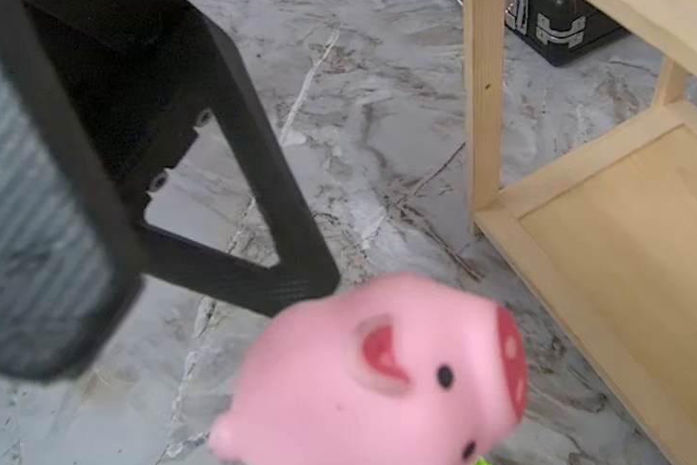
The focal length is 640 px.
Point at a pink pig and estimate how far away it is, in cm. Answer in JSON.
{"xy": [384, 376], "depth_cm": 9.1}
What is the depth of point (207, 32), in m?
0.16
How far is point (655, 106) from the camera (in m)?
0.46
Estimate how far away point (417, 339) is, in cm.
9.1
